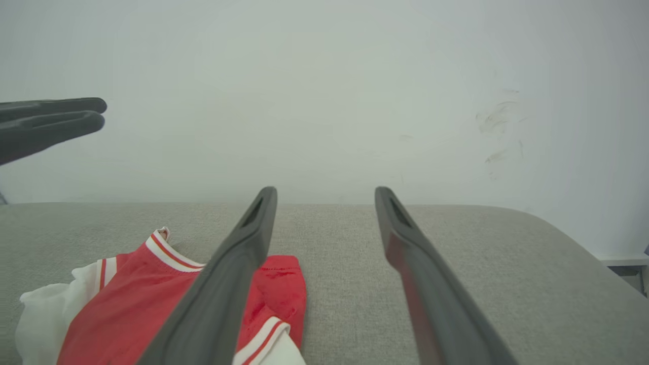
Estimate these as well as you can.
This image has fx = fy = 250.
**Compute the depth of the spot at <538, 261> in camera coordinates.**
11.2 inches

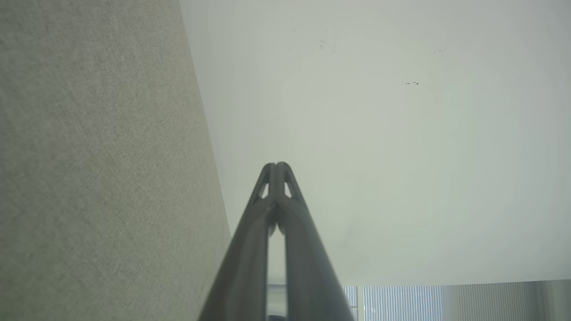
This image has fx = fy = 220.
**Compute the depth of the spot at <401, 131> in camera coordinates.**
24.7 inches

